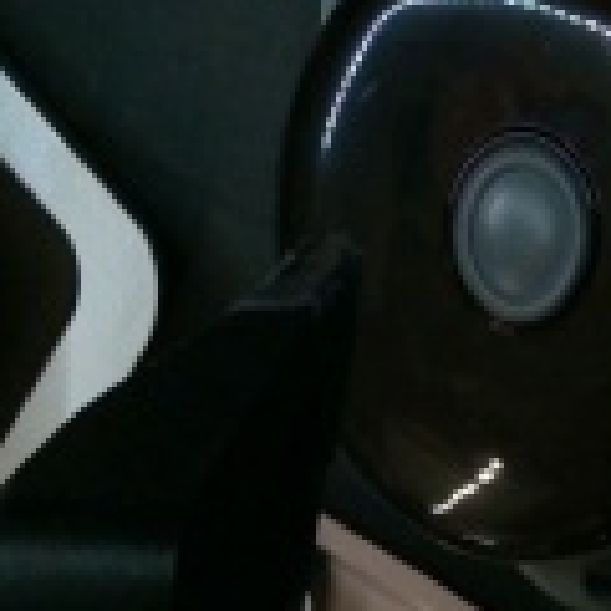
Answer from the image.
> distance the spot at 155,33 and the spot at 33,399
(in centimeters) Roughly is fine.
9 cm.
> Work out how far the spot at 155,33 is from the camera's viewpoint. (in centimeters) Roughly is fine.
27 cm.
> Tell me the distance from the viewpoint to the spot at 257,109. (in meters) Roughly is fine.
0.26 m.
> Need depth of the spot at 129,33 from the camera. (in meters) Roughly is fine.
0.27 m.
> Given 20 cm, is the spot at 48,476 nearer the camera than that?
Yes.
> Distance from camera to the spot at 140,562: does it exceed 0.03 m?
Yes.
